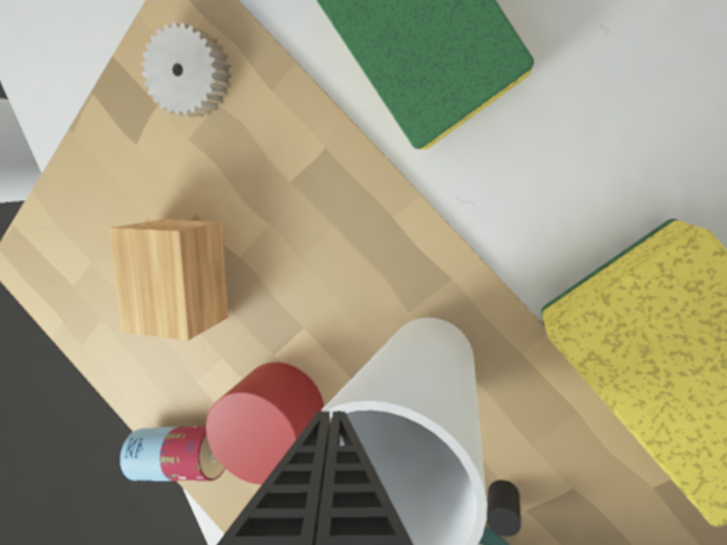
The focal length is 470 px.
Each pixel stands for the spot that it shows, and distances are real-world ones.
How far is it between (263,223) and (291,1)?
0.117m

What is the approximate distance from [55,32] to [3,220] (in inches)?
60.76

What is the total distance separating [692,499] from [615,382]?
6.1 centimetres

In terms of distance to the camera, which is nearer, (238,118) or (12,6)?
(238,118)

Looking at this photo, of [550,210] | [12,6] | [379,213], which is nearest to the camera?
[550,210]

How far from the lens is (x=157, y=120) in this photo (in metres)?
0.272

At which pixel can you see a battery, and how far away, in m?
(170, 455), 0.286 m

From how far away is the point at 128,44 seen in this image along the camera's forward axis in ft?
0.873

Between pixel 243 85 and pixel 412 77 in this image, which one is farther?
pixel 243 85

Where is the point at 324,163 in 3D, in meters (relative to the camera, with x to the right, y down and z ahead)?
(-0.021, -0.059, 0.250)

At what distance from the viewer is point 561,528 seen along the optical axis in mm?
259

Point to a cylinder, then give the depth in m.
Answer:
(261, 419), 0.249 m

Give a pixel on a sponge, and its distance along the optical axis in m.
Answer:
(668, 356), 0.190 m

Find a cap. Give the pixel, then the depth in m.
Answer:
(504, 507), 0.241 m

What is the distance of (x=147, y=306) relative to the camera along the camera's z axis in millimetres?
255

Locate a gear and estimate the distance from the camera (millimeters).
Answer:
(186, 71), 243 millimeters

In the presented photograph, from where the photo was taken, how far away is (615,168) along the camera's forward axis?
21.5cm

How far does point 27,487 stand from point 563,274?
7.222 ft

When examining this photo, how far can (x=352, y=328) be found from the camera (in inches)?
10.51

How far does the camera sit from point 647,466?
23.9 cm

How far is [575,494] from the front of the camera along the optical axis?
0.252 meters

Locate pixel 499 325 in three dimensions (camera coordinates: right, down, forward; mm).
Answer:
(71, 28, 243)

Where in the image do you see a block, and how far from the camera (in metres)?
(169,277), 0.246 metres
